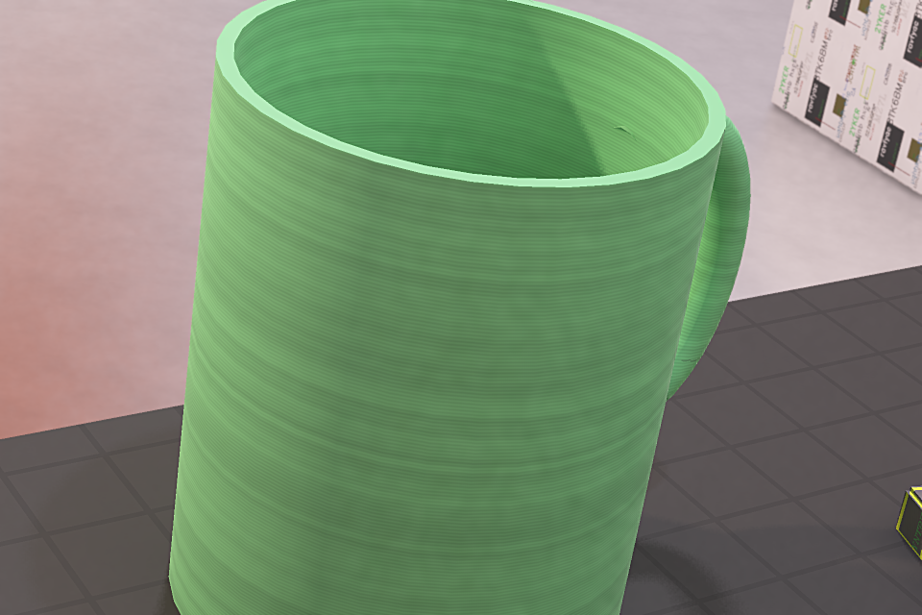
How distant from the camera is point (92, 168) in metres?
2.480

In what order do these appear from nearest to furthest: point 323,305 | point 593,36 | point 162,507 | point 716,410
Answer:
1. point 323,305
2. point 593,36
3. point 162,507
4. point 716,410

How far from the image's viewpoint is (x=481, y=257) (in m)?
0.324

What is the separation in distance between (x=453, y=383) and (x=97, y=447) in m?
0.126

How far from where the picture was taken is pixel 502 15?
0.395m

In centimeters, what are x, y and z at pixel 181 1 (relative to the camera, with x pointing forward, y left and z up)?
(301.5, 40.9, 44.7)

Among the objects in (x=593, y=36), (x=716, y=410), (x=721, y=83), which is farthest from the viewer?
(x=721, y=83)

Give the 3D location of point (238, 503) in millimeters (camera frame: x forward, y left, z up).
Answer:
(361, 39, -34)

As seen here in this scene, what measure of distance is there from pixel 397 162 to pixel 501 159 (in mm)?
90

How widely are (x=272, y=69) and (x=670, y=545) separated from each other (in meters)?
0.133

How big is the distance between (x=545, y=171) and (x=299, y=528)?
0.094 meters

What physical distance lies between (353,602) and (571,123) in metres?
0.104

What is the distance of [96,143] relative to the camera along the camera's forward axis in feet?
8.344

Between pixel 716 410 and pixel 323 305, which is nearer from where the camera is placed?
pixel 323 305

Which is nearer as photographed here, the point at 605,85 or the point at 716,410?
the point at 605,85

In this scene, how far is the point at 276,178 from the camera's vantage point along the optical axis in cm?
33.1

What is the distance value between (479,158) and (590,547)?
8.6 centimetres

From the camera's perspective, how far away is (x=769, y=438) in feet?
1.565

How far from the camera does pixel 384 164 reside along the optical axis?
319 millimetres

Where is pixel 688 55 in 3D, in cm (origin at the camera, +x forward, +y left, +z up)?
(311.8, -34.3, 38.1)

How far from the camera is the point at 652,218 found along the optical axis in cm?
33.4

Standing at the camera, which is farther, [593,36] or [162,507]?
[162,507]

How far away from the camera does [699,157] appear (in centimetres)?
33.9
